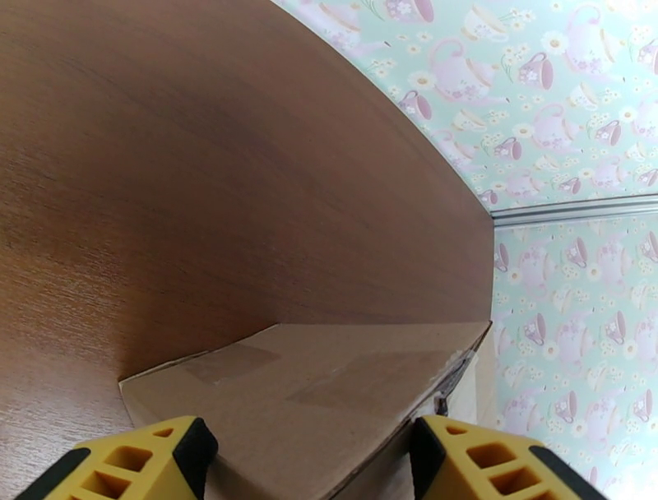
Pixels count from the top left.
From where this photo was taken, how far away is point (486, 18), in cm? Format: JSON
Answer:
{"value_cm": 27.0}
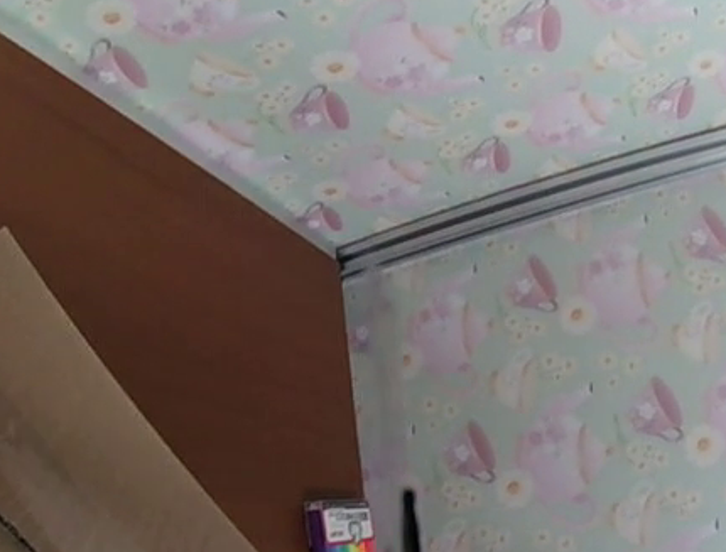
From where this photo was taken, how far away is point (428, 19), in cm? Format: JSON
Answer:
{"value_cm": 53.7}
